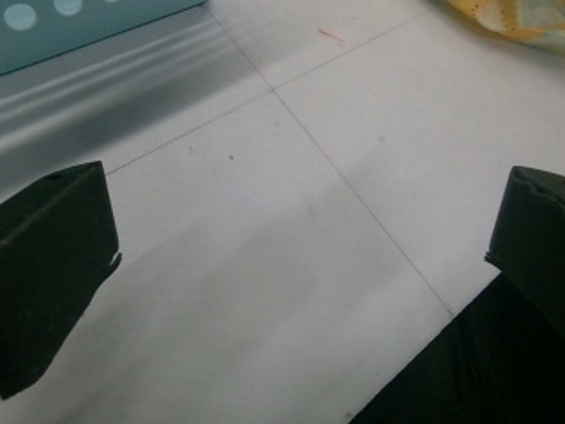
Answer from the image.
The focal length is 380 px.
(1) Next: the point at (x=170, y=41) or the point at (x=112, y=156), which is closer to the camera?
Solution: point at (x=112, y=156)
(2) Distance between the point at (x=327, y=152) and the point at (x=143, y=354) please
(Unit: centimeters) Just the number.
Solution: 9.5
(3) The point at (x=191, y=66) — depth? (Unit: centimeters) Just the number.
Solution: 15.1
(4) Estimate the camera's range to the point at (x=436, y=23). (Unit: centimeters) Just the number.
Solution: 19.0
(5) What's the depth to the point at (x=143, y=354)? (Unit: centimeters) Just the number.
Solution: 11.2
